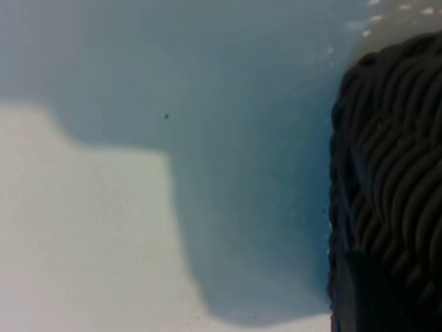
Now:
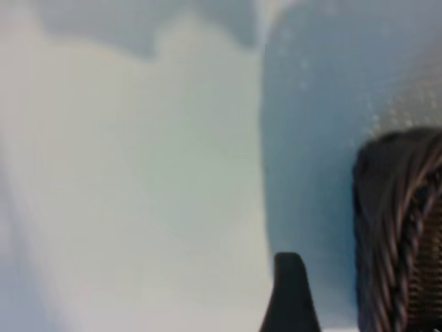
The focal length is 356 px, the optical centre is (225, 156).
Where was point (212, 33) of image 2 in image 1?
out of view
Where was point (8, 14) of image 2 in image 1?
out of view
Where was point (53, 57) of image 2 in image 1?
out of view
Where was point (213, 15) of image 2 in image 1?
out of view
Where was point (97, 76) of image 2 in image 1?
out of view
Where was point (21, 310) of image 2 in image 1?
out of view
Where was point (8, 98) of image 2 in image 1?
out of view
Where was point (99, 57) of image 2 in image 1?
out of view
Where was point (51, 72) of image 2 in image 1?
out of view
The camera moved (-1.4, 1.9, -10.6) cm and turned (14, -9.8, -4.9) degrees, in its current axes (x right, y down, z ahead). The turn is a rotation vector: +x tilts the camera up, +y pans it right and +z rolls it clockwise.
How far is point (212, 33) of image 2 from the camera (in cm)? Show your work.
Match in image 1: out of view, so can't triangulate
Depth by eye ≈ 21.3 cm
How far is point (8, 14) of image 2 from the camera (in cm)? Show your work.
Match in image 1: out of view, so can't triangulate
Depth by eye ≈ 20.2 cm
